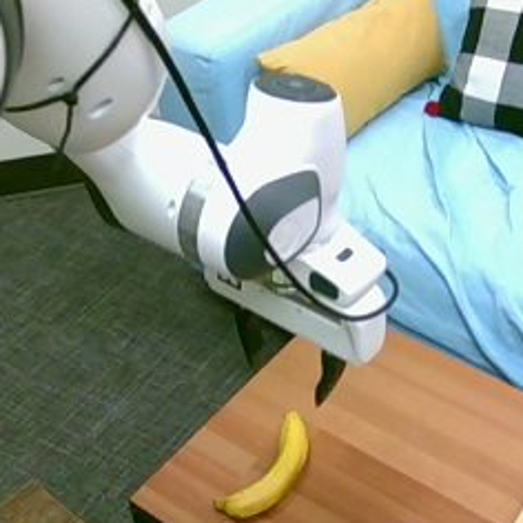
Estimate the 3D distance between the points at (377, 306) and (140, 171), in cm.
25.2
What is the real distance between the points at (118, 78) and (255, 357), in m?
0.511
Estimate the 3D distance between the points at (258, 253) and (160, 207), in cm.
8.9
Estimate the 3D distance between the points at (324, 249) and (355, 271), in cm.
3.5
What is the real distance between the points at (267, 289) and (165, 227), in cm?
18.1
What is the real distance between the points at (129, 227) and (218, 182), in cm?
10.4
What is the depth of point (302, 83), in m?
0.740
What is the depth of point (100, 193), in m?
0.731
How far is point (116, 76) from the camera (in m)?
0.477
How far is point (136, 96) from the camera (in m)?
0.497
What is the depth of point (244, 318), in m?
0.938
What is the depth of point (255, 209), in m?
0.679
